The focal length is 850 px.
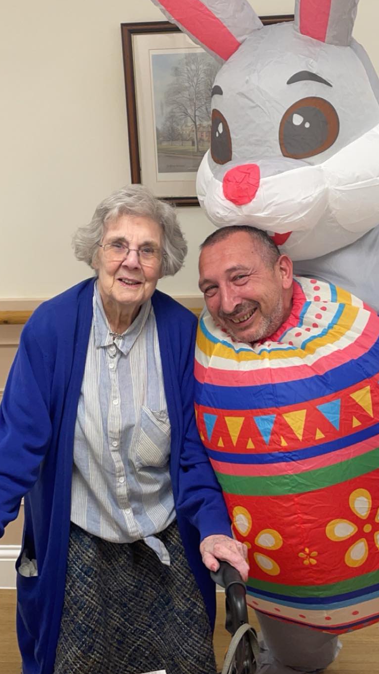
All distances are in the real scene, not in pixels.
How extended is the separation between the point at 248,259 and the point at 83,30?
117cm

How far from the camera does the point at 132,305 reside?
1783 mm

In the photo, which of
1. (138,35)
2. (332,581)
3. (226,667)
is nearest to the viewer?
(226,667)

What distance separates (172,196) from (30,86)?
0.54m

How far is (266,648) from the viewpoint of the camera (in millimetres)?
2412

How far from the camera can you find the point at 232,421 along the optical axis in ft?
5.44

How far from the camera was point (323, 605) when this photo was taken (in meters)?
1.70

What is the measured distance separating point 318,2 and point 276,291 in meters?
0.59

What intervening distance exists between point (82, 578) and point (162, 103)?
4.51 ft

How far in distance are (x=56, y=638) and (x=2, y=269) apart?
1264 millimetres

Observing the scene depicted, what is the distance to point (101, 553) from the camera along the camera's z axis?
186cm

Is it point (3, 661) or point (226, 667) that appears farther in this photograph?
point (3, 661)

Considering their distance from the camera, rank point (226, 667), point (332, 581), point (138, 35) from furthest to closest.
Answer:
point (138, 35) > point (332, 581) > point (226, 667)

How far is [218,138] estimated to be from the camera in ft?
6.04

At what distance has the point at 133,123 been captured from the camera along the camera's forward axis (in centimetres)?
250

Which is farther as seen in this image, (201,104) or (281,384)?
(201,104)

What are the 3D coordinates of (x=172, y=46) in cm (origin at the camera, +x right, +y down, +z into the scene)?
(-5, -83, 244)

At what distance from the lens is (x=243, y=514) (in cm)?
169

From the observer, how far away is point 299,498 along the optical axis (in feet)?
5.29

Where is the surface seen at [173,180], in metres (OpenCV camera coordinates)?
(-0.05, -0.47, 2.54)

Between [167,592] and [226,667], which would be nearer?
[226,667]

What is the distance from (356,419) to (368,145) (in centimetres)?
57

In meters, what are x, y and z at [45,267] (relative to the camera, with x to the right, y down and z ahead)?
(-0.45, -0.22, 2.68)
